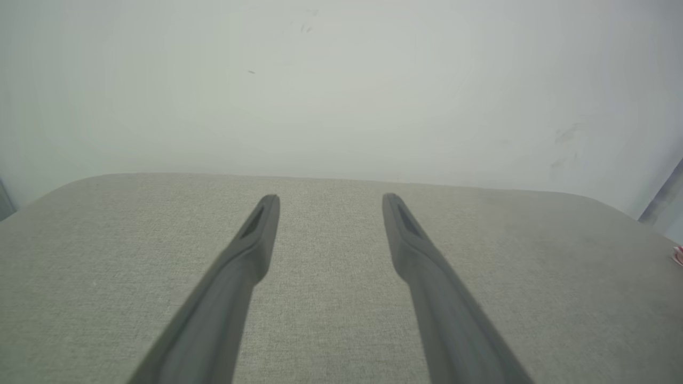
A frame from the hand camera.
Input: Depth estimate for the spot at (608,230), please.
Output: around 0.425 metres
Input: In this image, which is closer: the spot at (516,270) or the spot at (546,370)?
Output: the spot at (546,370)
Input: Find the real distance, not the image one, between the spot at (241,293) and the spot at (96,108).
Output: around 0.693 metres
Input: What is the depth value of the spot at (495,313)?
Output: around 0.249 metres
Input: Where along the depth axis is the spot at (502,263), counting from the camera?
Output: around 0.312 metres
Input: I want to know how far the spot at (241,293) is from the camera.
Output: around 0.071 metres
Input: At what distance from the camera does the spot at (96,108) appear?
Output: around 0.526 metres
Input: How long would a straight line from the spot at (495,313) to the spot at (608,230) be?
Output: around 0.354 metres
